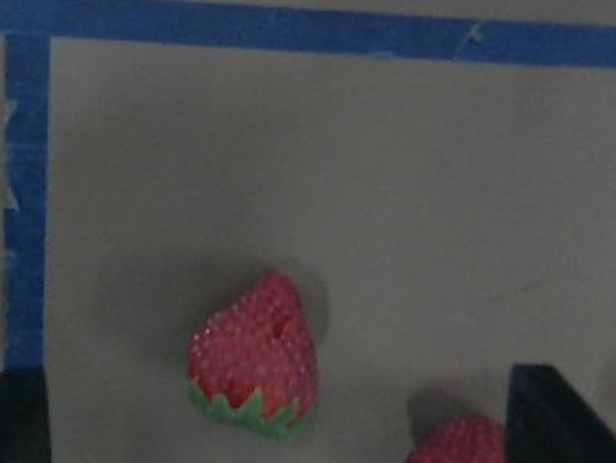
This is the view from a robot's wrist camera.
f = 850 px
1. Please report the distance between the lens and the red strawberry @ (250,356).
From the lens, the red strawberry @ (250,356) is about 19 cm away.
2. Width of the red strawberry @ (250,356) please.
The red strawberry @ (250,356) is approximately 3 cm in width.
